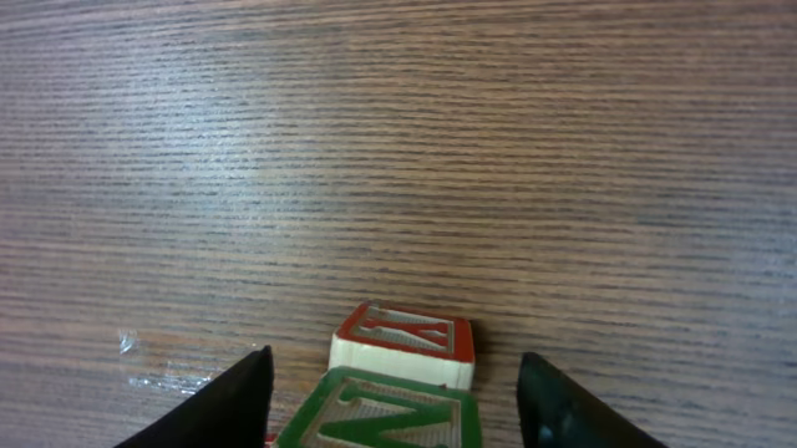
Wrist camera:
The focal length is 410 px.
Lining up the fingers on the small whitish wooden letter cube at 394,341 means moving them 0.0 cm right and 1.0 cm up.
In camera coordinates, the small whitish wooden letter cube at 394,341 has a depth of 9.0 cm.
